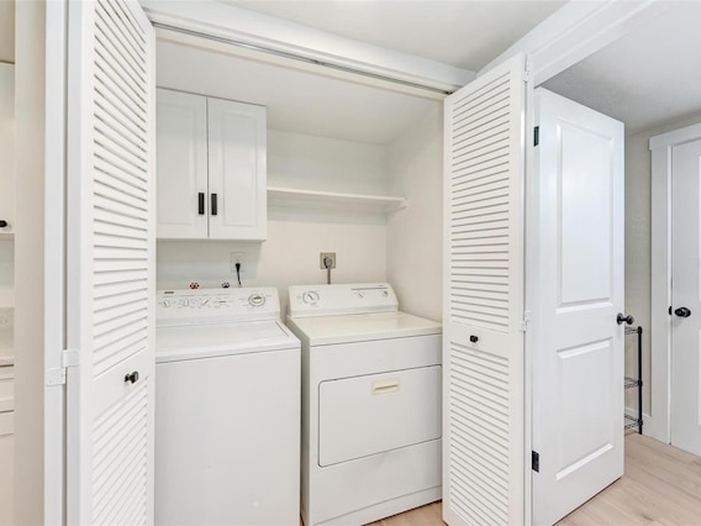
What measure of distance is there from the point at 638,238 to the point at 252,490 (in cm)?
301

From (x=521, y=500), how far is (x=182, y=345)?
1550 millimetres

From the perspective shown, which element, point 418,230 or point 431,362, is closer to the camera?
point 431,362

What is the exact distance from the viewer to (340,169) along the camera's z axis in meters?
2.43

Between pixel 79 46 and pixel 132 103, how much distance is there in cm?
27

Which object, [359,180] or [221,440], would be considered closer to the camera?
[221,440]

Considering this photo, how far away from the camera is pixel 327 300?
210 centimetres

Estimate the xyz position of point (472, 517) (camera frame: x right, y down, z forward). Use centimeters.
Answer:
(56, 117, 145)

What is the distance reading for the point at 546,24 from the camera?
130 cm

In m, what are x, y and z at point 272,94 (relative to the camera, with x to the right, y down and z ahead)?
(-0.45, -0.96, 1.77)

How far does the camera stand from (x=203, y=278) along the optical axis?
2.04 m

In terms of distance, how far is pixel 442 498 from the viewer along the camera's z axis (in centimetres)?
168

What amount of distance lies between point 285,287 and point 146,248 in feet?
3.90

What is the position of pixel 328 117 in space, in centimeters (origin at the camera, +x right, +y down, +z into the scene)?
(-15, -96, 207)

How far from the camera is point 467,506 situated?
148 cm

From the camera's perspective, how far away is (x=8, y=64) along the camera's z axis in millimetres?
1379

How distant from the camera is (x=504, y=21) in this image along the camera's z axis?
1338 mm

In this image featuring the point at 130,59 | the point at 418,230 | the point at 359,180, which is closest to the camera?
the point at 130,59

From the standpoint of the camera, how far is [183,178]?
5.65ft

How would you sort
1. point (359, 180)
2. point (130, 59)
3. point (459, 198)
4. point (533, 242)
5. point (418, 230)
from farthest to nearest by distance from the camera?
point (359, 180) → point (418, 230) → point (459, 198) → point (533, 242) → point (130, 59)

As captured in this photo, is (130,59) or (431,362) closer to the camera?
(130,59)

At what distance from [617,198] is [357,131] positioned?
1.65 m

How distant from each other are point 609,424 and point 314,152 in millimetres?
2494
